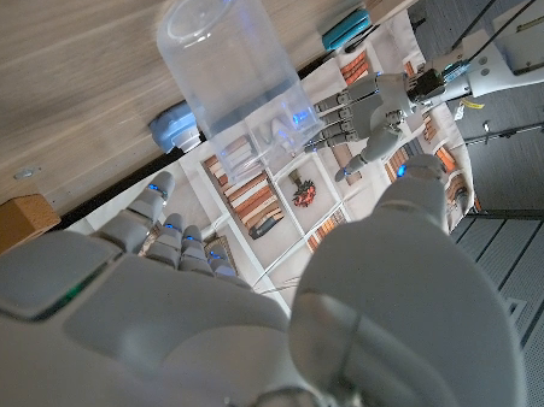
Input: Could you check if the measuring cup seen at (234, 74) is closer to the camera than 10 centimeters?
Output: no
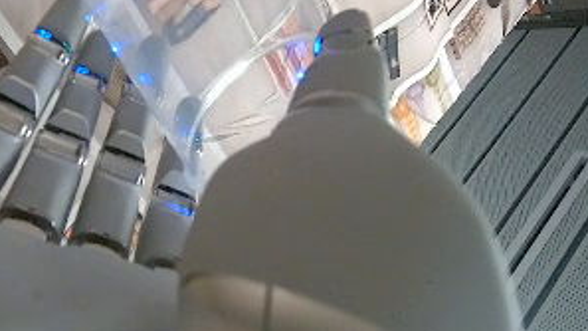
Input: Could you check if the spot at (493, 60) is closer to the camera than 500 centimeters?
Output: yes
